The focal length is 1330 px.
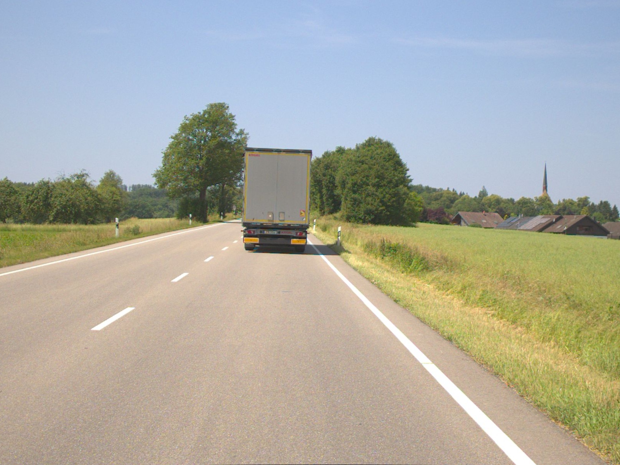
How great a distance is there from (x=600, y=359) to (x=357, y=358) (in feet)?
13.7

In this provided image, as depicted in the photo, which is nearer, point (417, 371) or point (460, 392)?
point (460, 392)

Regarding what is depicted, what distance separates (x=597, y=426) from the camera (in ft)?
30.2

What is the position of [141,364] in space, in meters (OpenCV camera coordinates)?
(-1.67, 1.30, 13.15)

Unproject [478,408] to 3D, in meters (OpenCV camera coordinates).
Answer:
(1.34, 1.39, 10.55)

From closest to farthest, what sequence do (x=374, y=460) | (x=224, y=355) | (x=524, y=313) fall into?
1. (x=374, y=460)
2. (x=224, y=355)
3. (x=524, y=313)

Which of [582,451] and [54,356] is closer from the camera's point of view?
[582,451]

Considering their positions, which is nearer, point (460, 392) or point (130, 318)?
point (460, 392)

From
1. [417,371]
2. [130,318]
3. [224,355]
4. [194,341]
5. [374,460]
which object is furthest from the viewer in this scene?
[130,318]

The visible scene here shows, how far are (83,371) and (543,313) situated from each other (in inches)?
494

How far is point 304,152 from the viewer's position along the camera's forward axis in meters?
49.7

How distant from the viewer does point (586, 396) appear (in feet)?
35.4

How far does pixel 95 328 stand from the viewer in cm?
1704

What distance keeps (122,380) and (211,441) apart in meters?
3.19

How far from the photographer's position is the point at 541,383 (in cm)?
1182

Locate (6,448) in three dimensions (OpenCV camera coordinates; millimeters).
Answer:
(-1939, 1370, 8479)

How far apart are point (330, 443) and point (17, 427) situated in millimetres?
2233

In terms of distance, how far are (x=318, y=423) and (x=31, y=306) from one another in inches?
453

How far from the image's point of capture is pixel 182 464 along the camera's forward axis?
8.06 meters

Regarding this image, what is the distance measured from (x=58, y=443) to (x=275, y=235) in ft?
138

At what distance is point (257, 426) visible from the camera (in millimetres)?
9526

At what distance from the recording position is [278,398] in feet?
35.8

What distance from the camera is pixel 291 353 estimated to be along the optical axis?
1446cm
